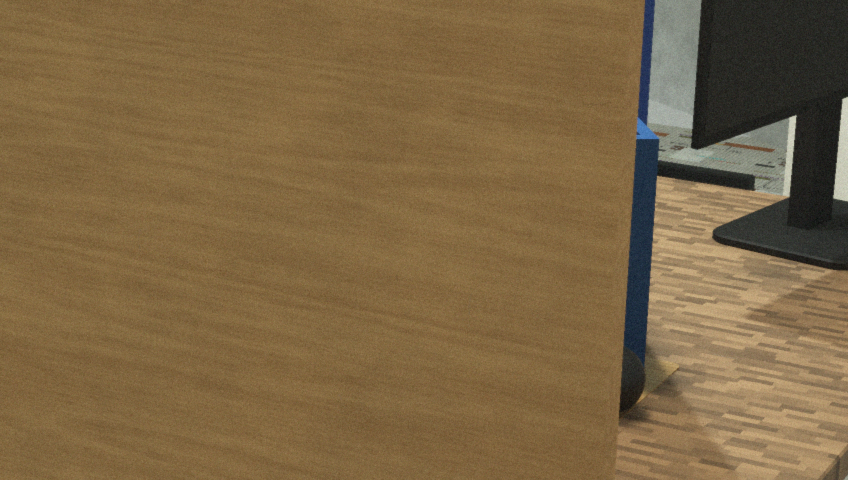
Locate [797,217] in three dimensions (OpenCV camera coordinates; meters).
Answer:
(0.398, -0.024, 2.129)

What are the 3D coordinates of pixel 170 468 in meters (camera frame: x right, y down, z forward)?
(-0.151, 0.136, 1.187)

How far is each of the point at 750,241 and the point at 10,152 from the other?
107.0 centimetres

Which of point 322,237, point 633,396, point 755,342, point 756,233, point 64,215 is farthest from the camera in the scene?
point 756,233

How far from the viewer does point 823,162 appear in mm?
2122

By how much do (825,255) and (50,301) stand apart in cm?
105.3

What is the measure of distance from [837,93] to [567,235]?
1.137 meters

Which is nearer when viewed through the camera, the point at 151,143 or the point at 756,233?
the point at 151,143

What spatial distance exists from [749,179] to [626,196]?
3022 mm

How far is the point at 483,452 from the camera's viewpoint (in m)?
1.081

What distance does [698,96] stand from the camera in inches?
73.39

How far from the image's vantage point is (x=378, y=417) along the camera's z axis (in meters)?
1.108

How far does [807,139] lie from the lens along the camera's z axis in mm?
2102

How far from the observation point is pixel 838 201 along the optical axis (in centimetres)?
223.8

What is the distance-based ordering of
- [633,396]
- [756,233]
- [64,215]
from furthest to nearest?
[756,233] > [633,396] > [64,215]

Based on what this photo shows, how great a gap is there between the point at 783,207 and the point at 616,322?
1214mm

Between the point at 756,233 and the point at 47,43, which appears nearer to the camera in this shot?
the point at 47,43

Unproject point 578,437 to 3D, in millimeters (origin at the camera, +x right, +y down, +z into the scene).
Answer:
(81, 104, 1051)

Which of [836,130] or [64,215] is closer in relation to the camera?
[64,215]

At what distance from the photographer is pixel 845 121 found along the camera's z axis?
2972 mm

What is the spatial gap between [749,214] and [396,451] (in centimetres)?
114.0

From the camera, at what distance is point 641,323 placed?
1.655 metres

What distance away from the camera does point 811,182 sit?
2.110 meters
